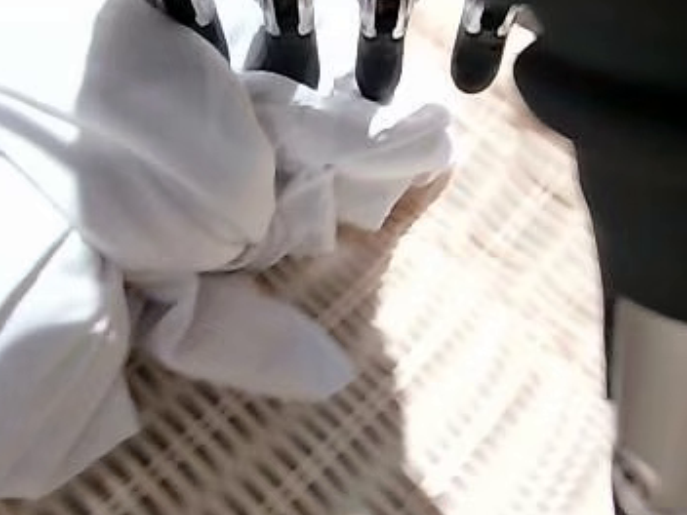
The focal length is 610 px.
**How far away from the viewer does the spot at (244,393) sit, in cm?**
17 cm

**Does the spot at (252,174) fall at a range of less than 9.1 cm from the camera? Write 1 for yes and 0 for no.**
0

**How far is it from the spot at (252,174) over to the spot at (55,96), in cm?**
5 cm

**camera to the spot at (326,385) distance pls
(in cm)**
17 cm

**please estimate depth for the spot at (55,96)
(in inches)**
5 in

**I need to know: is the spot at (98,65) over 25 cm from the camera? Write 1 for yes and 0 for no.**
0

